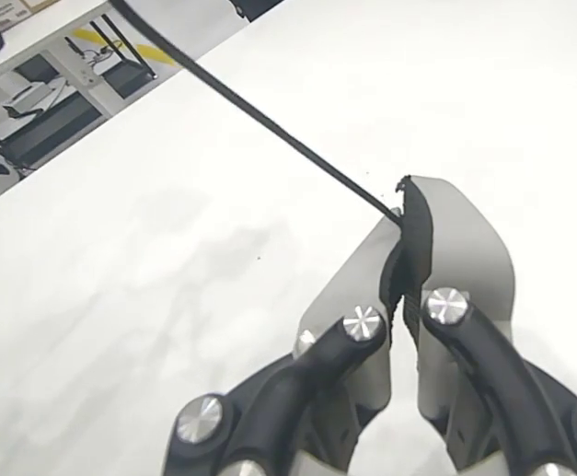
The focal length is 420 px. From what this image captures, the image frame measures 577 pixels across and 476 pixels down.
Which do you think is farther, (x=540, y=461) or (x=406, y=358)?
(x=406, y=358)

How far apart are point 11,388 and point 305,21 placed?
0.402 meters

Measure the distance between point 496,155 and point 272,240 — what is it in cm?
15.8

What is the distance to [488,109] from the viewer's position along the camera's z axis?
26.0cm

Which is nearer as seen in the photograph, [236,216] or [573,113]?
[573,113]

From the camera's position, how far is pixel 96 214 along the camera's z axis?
0.412 m

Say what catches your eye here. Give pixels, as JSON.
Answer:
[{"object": "black zip tie", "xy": [249, 110]}]

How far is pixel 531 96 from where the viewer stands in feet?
0.806

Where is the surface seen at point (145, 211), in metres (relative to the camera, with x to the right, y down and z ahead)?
(-0.102, -0.024, 0.383)

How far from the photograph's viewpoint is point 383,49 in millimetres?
366

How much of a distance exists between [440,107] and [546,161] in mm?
99

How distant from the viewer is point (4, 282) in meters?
0.412

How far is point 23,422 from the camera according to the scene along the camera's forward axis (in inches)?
12.28

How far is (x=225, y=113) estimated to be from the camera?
41.8 cm

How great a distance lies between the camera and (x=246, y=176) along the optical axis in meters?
0.348

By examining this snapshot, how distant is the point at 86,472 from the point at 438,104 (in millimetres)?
297

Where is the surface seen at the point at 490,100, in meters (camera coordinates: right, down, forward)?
(0.142, -0.100, 0.263)

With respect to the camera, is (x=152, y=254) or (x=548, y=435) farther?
(x=152, y=254)
